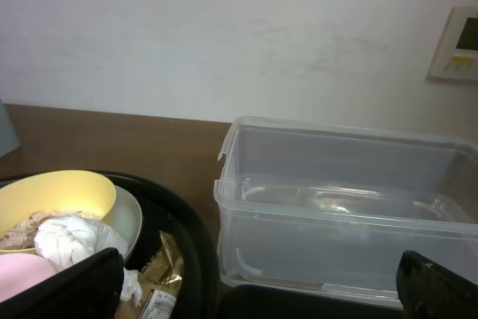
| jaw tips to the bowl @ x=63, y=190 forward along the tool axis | 20.4 cm |
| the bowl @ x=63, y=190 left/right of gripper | left |
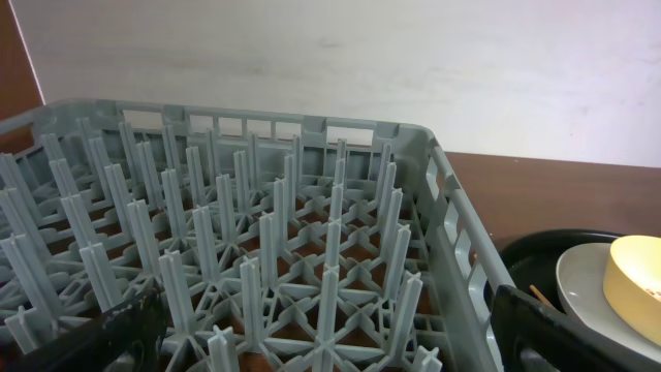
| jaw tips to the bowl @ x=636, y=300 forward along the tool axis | 13.9 cm |
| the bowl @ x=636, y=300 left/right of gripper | right |
